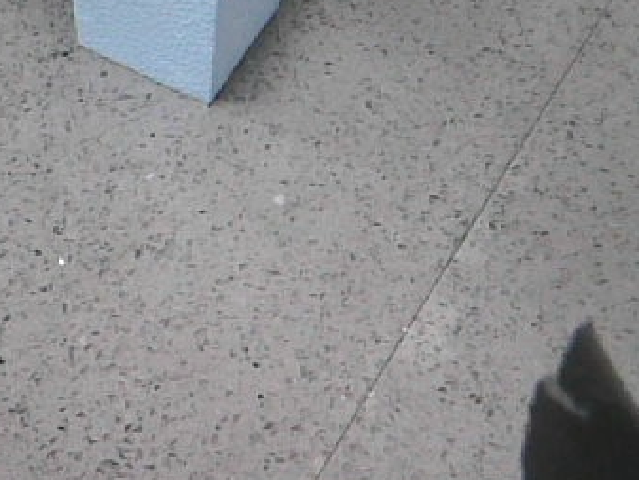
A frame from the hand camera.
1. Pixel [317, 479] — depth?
The photo places pixel [317, 479] at a depth of 28.9 cm.
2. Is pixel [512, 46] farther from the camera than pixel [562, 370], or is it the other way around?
Ranking pixel [512, 46] and pixel [562, 370] by depth, the farther comes out as pixel [512, 46].
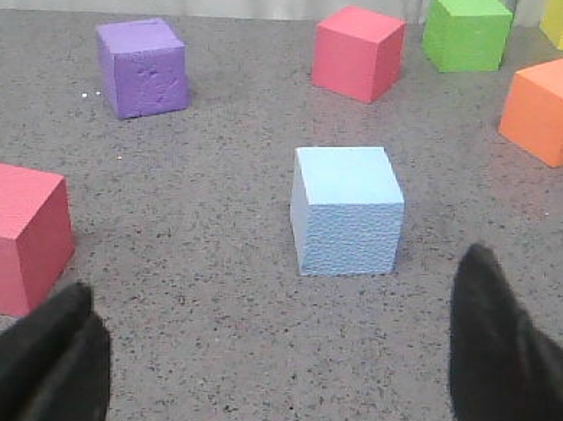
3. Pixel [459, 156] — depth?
The photo places pixel [459, 156] at a depth of 56.4 cm.
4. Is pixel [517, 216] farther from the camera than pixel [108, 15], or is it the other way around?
Ranking pixel [517, 216] and pixel [108, 15] by depth, the farther comes out as pixel [108, 15].
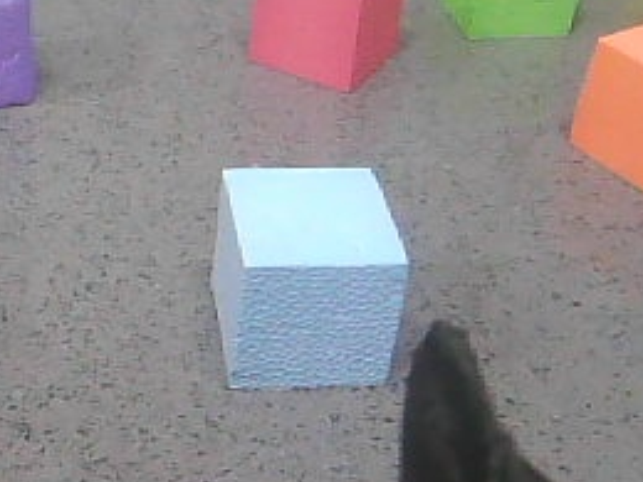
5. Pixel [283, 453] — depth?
The photo places pixel [283, 453] at a depth of 42.1 cm.
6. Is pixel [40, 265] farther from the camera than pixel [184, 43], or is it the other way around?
Ranking pixel [40, 265] and pixel [184, 43] by depth, the farther comes out as pixel [184, 43].
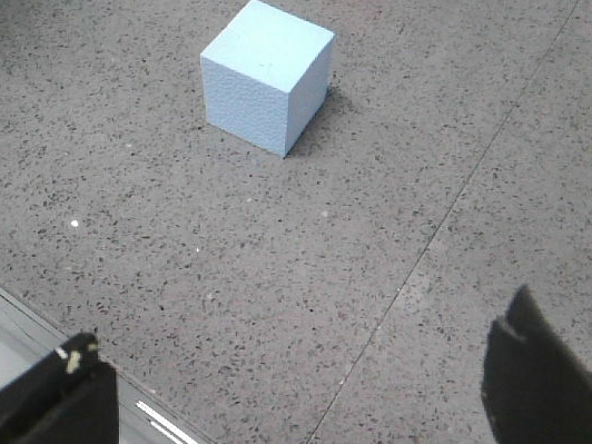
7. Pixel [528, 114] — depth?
The photo places pixel [528, 114] at a depth of 39.4 cm.
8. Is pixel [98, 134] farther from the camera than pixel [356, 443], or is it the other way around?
Ranking pixel [98, 134] and pixel [356, 443] by depth, the farther comes out as pixel [98, 134].
